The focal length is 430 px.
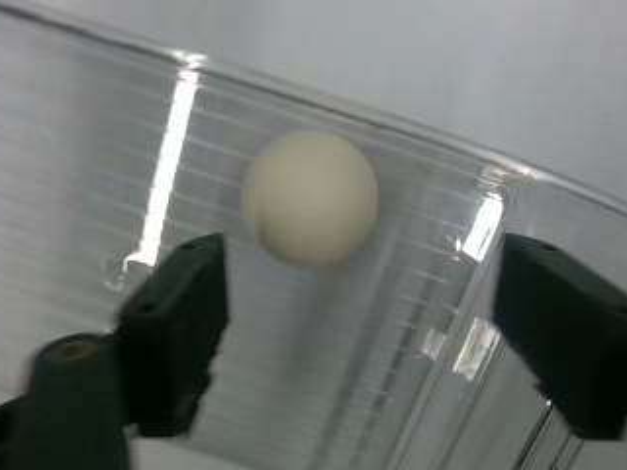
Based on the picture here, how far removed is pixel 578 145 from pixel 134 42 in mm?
160

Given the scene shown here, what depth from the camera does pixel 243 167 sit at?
156 mm

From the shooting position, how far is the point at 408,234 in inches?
6.21

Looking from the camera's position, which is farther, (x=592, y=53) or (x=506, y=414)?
(x=506, y=414)

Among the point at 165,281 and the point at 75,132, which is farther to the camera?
the point at 75,132

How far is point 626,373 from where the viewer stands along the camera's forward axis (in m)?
0.069

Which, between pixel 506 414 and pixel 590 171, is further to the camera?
pixel 506 414

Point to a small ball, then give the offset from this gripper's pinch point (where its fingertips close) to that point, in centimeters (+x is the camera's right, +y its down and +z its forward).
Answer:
(310, 196), offset (-1.4, -1.8, 0.8)

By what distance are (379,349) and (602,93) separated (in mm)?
122

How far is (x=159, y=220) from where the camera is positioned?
16.5 centimetres

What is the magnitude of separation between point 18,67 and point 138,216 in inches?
2.60

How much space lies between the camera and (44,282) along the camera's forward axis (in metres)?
0.178

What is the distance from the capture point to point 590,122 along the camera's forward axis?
0.143 meters

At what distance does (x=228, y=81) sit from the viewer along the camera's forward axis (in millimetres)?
150

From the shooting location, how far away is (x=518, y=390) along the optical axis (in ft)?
0.568

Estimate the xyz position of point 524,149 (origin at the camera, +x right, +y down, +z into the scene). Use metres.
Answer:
(0.074, -0.030, 0.147)

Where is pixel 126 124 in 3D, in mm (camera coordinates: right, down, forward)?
(-68, -40, 156)
